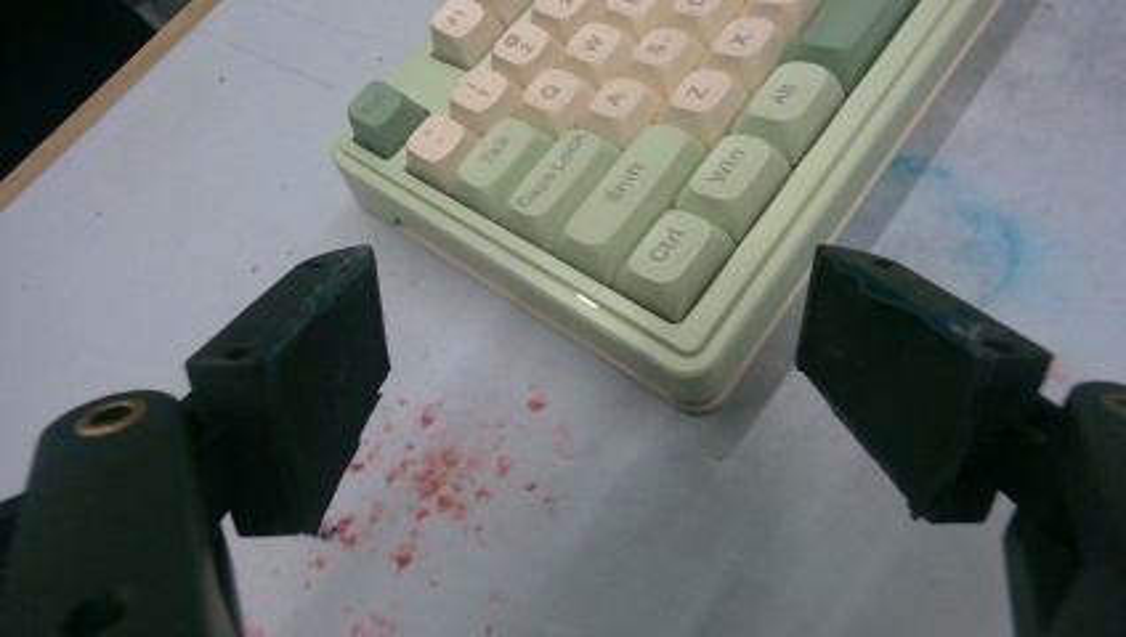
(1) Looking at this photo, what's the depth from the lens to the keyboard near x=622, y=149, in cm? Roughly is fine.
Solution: 15 centimeters
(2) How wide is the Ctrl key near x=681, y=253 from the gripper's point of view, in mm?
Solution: 17 millimeters
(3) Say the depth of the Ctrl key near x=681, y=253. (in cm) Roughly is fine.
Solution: 12 centimeters
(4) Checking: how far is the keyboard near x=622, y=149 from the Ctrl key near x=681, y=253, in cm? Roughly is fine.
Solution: 4 centimeters
